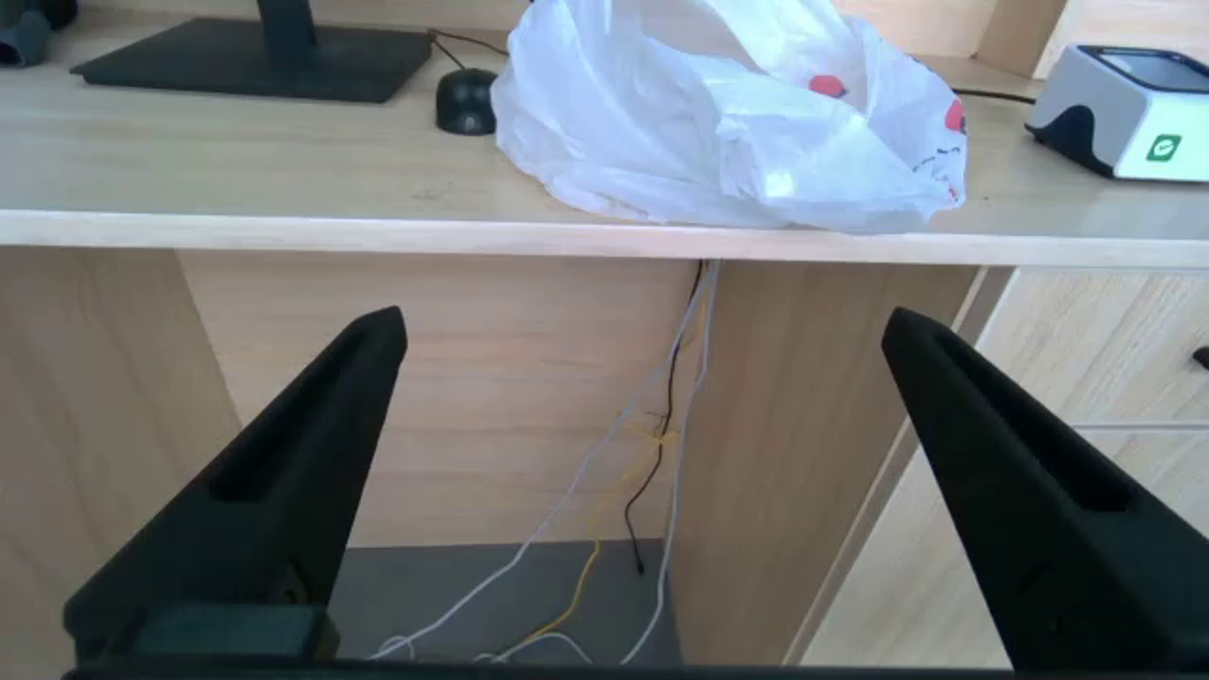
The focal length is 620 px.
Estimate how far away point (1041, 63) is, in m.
0.609
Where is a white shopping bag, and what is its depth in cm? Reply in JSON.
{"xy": [707, 112], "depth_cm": 29.3}
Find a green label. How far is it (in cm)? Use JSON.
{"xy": [1164, 148], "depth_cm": 40.6}
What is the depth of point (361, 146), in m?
0.387
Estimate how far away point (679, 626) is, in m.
1.045
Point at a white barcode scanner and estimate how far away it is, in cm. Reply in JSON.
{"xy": [1119, 116], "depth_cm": 40.9}
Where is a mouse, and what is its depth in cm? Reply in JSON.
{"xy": [463, 91], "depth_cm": 41.9}
